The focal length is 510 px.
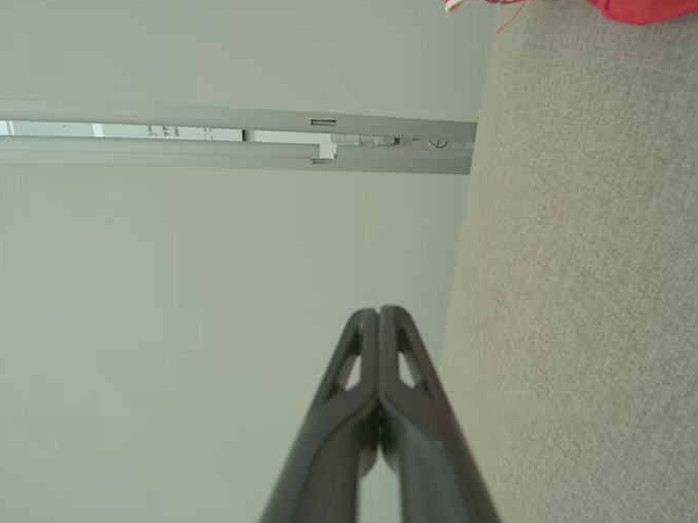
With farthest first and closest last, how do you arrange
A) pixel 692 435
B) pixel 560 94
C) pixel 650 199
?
pixel 560 94 → pixel 650 199 → pixel 692 435

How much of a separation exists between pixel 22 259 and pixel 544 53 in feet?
2.577

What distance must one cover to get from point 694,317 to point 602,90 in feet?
0.363

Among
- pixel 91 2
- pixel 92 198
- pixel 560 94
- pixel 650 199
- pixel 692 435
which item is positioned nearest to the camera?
pixel 692 435

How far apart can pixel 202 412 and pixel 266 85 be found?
0.582 meters

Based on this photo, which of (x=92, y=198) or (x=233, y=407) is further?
(x=233, y=407)

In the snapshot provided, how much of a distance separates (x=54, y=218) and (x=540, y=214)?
71.6 centimetres

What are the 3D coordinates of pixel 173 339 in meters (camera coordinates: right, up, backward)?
(-0.291, -0.131, -0.861)

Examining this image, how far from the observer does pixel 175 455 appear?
38.24 inches

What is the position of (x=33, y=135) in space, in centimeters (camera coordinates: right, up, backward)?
(-42.8, 17.2, -70.6)

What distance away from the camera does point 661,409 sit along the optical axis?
0.184 metres

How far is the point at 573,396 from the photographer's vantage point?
239mm

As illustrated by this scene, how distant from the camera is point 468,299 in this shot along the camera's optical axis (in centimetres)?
40.4

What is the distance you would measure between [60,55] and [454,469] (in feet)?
2.533

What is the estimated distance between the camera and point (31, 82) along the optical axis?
26.73 inches

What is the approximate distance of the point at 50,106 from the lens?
693mm

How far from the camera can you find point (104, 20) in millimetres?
656

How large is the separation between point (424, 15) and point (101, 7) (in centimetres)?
40.9

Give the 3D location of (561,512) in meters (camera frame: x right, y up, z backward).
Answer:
(0.107, -0.126, -0.249)

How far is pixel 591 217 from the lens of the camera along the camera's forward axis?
23.0cm

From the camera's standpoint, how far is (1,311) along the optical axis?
0.813 metres

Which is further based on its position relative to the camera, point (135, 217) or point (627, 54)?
point (135, 217)

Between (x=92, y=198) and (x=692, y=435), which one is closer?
(x=692, y=435)
